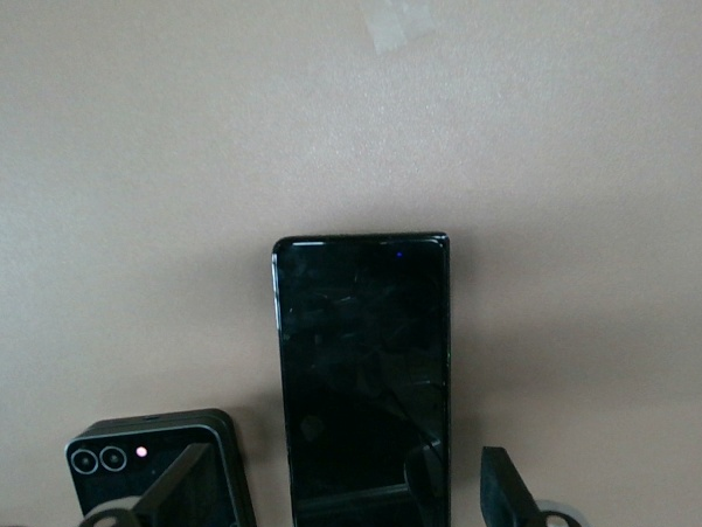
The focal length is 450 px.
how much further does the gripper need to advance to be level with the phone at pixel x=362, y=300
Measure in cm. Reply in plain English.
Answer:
Looks like 2.0 cm.
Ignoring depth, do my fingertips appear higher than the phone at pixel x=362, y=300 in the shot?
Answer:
No.
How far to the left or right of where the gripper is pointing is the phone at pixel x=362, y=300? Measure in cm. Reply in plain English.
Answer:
Looks like 0.4 cm to the right.
